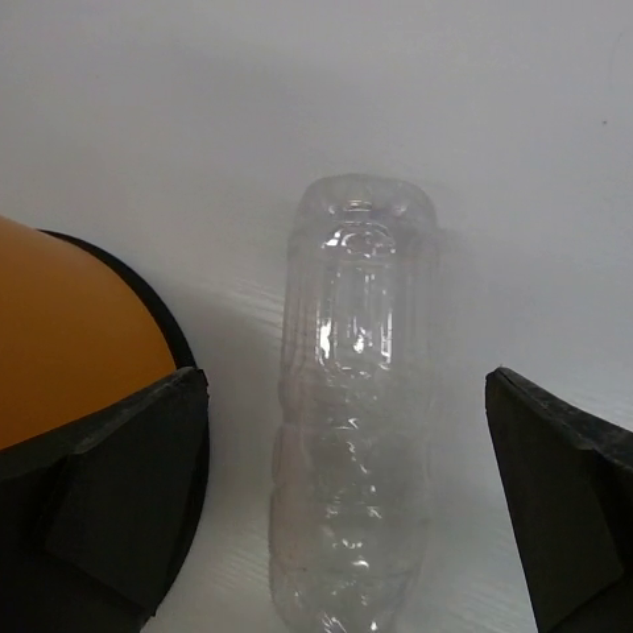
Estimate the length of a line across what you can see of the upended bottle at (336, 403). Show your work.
True span ≈ 7.0 cm
Endpoints: (281, 401), (430, 407)
Span in the image = √((430 − 281)² + (407 − 401)²) = 149 px
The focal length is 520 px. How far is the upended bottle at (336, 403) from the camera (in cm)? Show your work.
Depth = focal length × true span / span in the image = 520 × 7.0 / 149 = 24.4 cm
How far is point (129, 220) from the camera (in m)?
0.267
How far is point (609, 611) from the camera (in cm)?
7.9
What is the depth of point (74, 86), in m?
0.284
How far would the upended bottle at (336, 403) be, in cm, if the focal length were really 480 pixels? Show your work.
Depth = focal length × true span / span in the image = 480 × 7.0 / 149 = 22.6 cm
